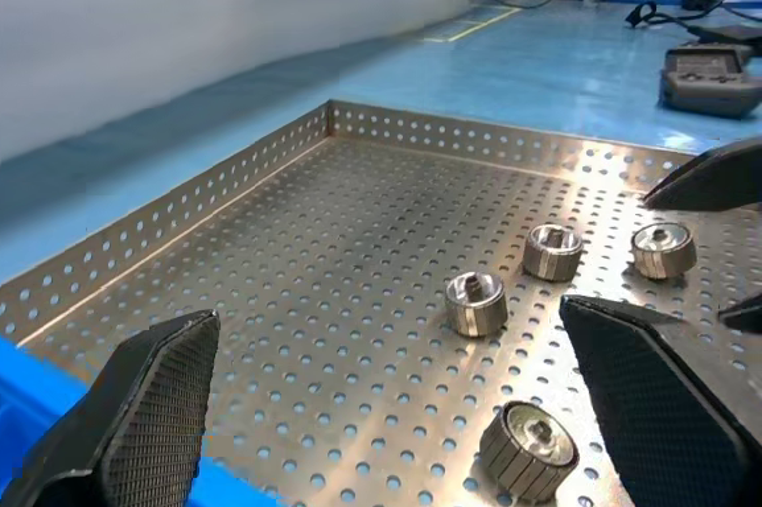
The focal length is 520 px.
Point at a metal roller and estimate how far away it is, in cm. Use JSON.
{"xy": [528, 450], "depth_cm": 21.5}
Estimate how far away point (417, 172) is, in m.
0.50
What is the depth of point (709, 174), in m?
0.23
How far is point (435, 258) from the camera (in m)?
0.38
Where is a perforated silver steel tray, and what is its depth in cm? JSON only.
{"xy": [322, 238], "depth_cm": 40.7}
